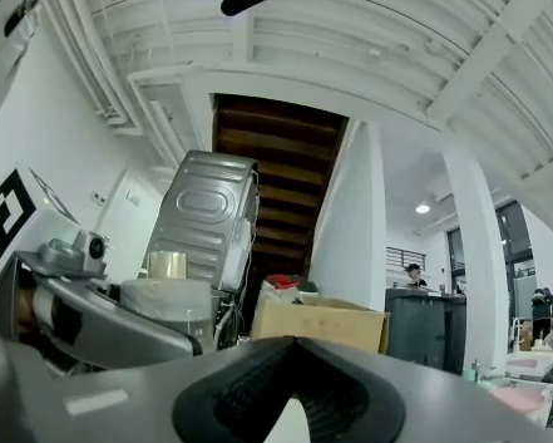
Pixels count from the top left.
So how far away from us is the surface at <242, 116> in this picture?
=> 1.72 meters
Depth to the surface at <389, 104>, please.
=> 1.24 meters
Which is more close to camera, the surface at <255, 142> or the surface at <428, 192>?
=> The surface at <255, 142>
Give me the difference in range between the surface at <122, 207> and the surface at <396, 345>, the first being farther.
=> 1.41 meters
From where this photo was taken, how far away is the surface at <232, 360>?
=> 0.07 meters
